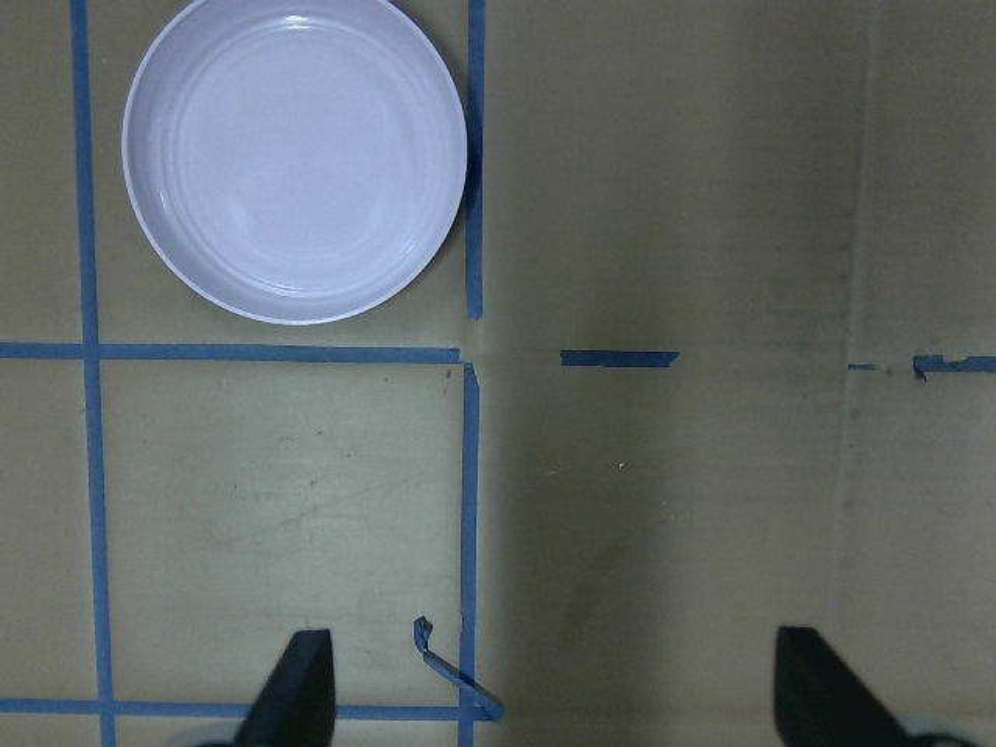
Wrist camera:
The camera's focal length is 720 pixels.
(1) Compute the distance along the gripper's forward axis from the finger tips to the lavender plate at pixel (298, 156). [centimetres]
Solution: 29.8
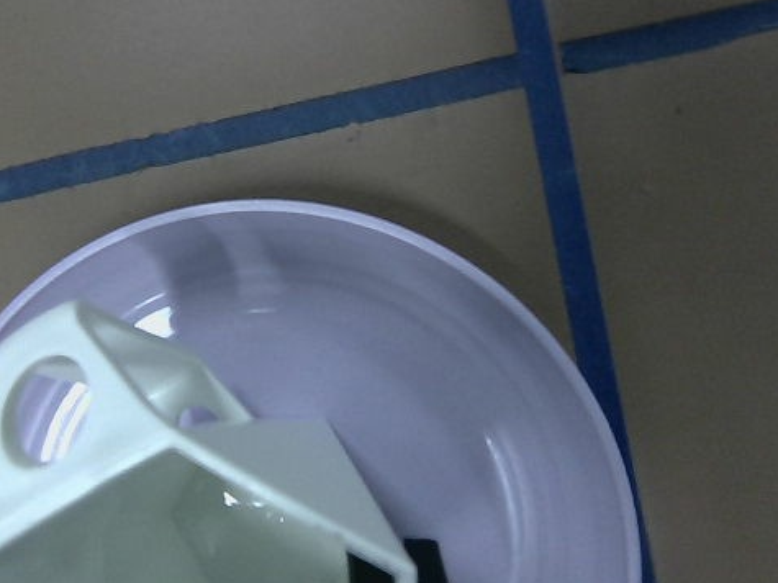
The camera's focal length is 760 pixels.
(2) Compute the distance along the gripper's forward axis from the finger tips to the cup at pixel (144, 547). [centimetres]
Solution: 2.8
